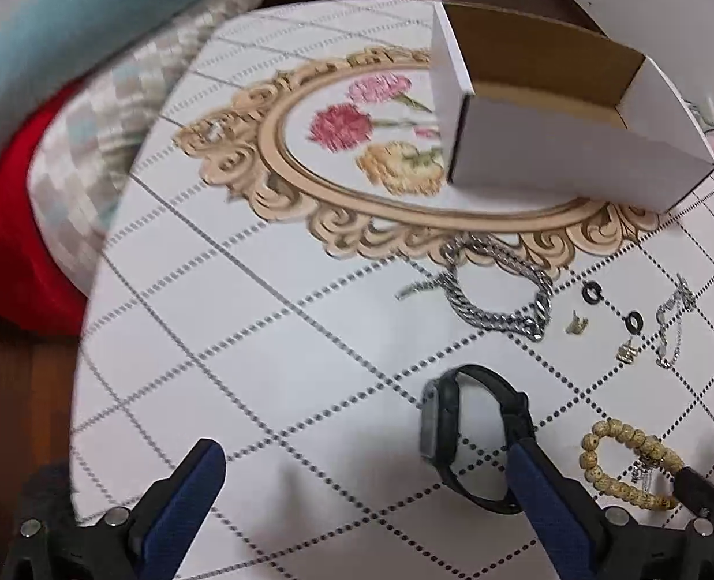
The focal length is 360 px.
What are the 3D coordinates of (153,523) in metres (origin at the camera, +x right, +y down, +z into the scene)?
(-0.049, 0.053, 0.059)

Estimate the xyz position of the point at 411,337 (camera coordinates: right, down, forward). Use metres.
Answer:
(0.027, 0.023, 0.173)

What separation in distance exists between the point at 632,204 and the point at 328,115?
220 mm

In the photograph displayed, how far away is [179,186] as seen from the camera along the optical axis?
221 mm

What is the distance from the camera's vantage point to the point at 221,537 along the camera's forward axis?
0.471ft

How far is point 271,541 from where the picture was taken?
0.142 meters

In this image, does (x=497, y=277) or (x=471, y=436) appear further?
(x=497, y=277)

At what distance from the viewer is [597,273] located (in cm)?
17.6

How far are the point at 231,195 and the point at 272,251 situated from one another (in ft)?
0.177

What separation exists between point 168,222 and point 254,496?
177 mm

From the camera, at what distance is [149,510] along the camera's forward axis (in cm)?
6.3

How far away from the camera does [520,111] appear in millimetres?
140

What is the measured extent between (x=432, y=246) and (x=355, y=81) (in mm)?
156

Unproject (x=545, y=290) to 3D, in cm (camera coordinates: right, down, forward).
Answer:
(10.2, -0.2, 17.5)

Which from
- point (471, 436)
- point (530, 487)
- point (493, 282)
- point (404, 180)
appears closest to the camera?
point (530, 487)

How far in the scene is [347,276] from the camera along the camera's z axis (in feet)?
0.612

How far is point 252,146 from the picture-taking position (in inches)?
8.90

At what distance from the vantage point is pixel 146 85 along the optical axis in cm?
28.5

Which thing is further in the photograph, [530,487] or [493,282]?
[493,282]

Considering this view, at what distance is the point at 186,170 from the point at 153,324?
0.373 ft

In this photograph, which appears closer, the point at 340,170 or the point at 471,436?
the point at 471,436

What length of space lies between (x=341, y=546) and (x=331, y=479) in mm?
36

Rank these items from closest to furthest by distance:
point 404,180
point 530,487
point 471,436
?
point 530,487, point 471,436, point 404,180
